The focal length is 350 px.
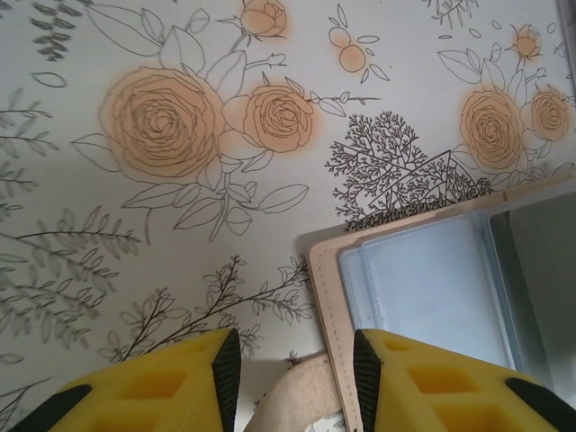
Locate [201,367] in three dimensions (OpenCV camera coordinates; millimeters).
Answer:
(-18, 30, 69)

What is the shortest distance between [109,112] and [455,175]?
0.462 ft

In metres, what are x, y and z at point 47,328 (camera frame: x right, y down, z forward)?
(-0.073, 0.033, 0.103)

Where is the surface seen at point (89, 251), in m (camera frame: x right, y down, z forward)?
(-0.063, 0.011, 0.109)

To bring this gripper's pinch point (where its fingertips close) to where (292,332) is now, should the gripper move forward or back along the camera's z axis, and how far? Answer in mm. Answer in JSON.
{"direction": "forward", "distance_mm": 33}

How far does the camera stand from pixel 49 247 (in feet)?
0.345

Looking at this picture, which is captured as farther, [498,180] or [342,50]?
[498,180]

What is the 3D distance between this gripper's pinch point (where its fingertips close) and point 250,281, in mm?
36

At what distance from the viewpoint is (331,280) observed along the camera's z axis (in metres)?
0.133

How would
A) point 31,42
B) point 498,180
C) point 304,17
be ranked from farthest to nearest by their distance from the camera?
point 498,180, point 304,17, point 31,42

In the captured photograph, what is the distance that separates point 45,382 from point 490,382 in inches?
4.59

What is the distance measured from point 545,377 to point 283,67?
17.2cm

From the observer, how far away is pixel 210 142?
0.123 meters

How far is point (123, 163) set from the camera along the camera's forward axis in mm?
114

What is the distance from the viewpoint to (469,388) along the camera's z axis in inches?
2.46

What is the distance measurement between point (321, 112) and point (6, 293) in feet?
0.394

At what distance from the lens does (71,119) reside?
0.361 feet

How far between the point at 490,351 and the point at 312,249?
0.294 ft

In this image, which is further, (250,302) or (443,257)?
(443,257)

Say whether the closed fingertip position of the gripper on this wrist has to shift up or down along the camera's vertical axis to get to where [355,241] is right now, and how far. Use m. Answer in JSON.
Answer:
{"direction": "up", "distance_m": 0.025}

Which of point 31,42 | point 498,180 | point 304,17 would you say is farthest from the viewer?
point 498,180

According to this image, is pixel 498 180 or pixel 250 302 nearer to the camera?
pixel 250 302

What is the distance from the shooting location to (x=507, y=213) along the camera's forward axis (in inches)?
5.95

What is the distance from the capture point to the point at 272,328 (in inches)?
4.91

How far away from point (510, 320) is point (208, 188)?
13.8 centimetres

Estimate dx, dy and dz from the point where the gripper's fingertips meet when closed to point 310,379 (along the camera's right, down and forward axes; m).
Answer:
(0.005, 0.024, 0.031)

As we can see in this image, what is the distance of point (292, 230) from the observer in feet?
0.427
